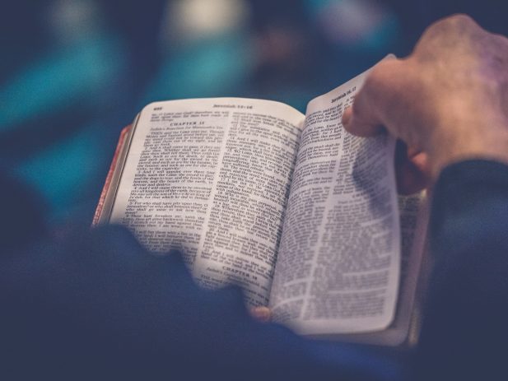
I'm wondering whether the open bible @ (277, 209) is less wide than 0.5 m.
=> yep
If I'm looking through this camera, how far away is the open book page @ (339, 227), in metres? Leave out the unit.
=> 0.480
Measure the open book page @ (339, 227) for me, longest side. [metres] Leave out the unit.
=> 0.144
